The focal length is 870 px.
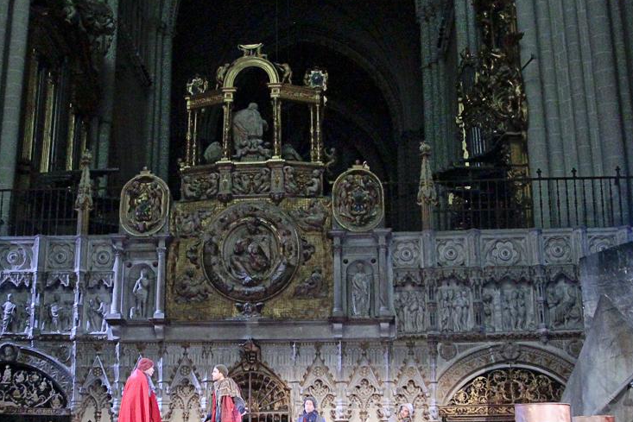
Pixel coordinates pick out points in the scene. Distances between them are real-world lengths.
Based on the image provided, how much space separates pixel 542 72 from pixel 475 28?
6476 mm

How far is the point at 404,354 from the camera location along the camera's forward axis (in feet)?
48.9

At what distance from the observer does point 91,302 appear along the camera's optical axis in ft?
49.6

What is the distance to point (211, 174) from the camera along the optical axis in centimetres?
1596

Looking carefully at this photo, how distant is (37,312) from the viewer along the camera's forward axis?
587 inches

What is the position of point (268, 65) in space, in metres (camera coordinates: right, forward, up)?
(-0.98, 17.47, 2.91)

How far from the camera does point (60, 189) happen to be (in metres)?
17.2

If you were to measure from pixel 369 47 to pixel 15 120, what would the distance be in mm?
24203

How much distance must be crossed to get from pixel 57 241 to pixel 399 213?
40.0 ft

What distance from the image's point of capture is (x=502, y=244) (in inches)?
601

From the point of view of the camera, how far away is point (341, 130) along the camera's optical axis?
47.4m

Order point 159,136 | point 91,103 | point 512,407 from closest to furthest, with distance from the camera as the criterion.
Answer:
point 512,407
point 91,103
point 159,136

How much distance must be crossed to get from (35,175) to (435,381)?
33.8ft

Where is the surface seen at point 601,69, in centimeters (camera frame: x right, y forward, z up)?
(549, 1731, 272)

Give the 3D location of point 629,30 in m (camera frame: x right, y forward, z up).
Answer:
(6.25, 18.03, 3.60)

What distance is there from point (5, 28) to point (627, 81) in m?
12.8

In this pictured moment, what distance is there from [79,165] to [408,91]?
19155 millimetres

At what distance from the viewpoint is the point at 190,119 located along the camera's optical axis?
18110 mm

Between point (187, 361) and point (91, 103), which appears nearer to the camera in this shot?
point (187, 361)

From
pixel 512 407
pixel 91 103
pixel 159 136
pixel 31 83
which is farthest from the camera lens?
pixel 159 136

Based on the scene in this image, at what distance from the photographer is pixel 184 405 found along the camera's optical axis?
14.8 meters

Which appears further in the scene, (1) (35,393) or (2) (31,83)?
(2) (31,83)

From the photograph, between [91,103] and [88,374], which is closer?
[88,374]
